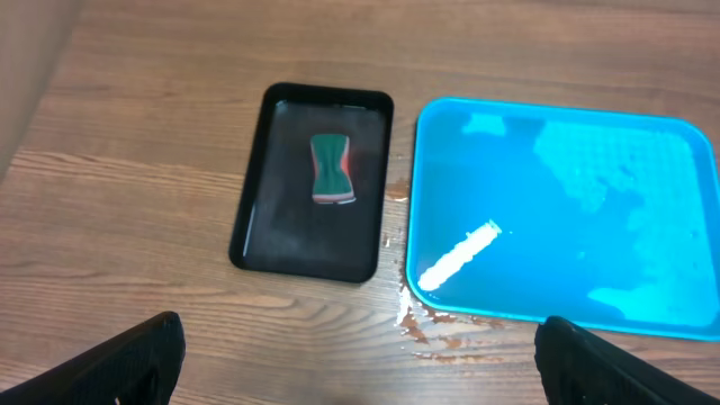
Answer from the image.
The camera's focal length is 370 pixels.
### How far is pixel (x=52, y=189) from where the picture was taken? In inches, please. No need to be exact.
Roughly 21 inches.

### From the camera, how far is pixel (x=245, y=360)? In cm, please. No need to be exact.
Approximately 45 centimetres.

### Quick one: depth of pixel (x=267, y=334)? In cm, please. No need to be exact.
Depth: 46 centimetres.

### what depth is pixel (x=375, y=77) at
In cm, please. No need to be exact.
It's 57 centimetres away.

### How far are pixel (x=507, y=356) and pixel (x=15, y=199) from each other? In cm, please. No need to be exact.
It's about 71 centimetres.

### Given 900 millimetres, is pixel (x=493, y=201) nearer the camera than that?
yes

